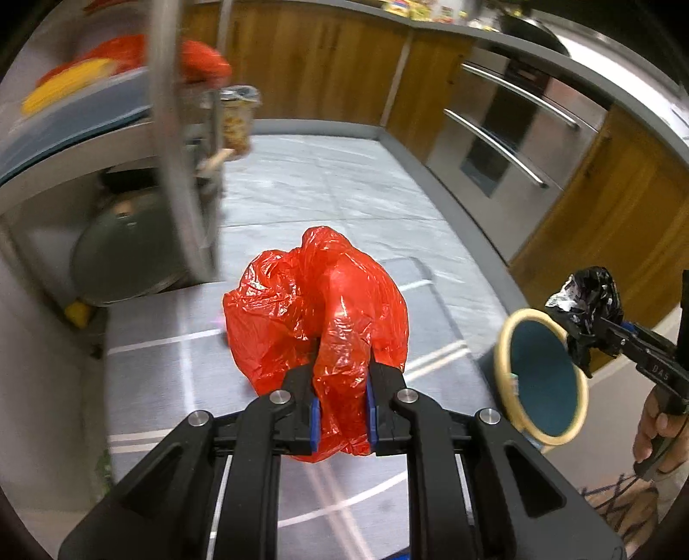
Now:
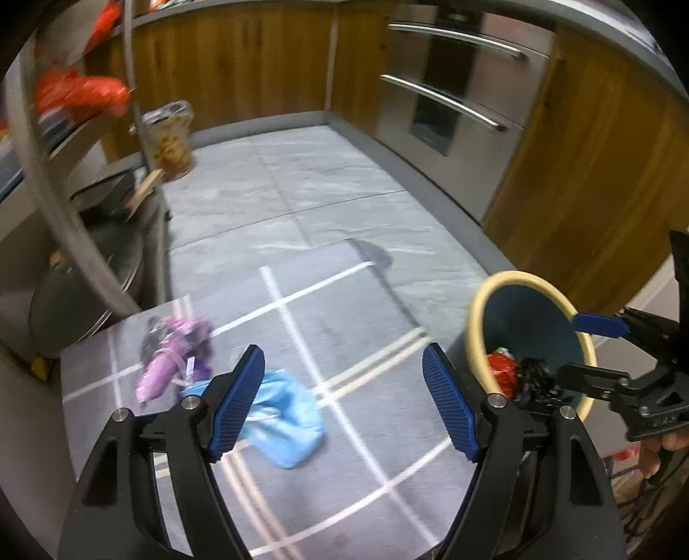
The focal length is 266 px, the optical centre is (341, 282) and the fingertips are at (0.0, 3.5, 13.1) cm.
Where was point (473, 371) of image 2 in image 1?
[499, 381]
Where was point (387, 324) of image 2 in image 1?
[439, 332]
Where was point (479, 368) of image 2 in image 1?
[504, 379]
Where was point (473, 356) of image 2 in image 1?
[500, 372]
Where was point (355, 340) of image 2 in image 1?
[416, 341]
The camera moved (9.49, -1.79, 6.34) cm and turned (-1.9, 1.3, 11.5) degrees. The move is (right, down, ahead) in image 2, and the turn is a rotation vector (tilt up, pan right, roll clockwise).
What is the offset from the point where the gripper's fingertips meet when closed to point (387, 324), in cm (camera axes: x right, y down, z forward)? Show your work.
Match in image 1: (439, 332)
Lens distortion: too large to triangulate
Estimated depth ~ 31.7 cm
Right of the camera ~ 5.7 cm
Down from the camera ~ 5.1 cm
Offset = (right, down, depth) - fingertips = (5.7, 5.1, 31.7) - (0.0, 3.5, 13.1) = (5.7, 1.6, 18.6) cm
Between the fingers? no
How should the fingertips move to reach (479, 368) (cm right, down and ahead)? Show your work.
Match in image 1: (504, 379)
Lens distortion: too large to triangulate
Estimated depth ~ 25.4 cm
Right of the camera ~ 15.4 cm
Down from the camera ~ 9.5 cm
Offset = (right, down, depth) - fingertips = (15.4, 9.5, 25.4) - (0.0, 3.5, 13.1) = (15.4, 6.0, 12.3) cm
Between the fingers? no
